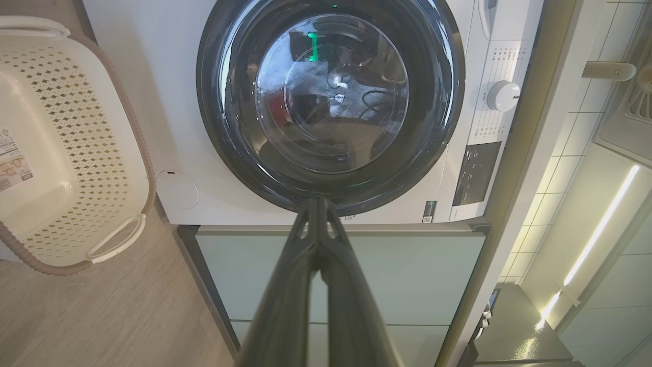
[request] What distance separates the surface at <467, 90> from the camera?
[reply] 18.0 inches
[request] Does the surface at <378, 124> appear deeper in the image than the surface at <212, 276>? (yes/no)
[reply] no
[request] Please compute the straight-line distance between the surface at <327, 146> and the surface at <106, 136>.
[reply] 15.8 inches
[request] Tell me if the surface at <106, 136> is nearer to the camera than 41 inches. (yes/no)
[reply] yes
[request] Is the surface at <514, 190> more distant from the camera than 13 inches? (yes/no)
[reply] yes
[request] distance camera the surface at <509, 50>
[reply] 16.6 inches
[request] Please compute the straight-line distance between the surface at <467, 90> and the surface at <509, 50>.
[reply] 3.6 inches
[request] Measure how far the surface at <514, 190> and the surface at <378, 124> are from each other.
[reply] 14.2 inches
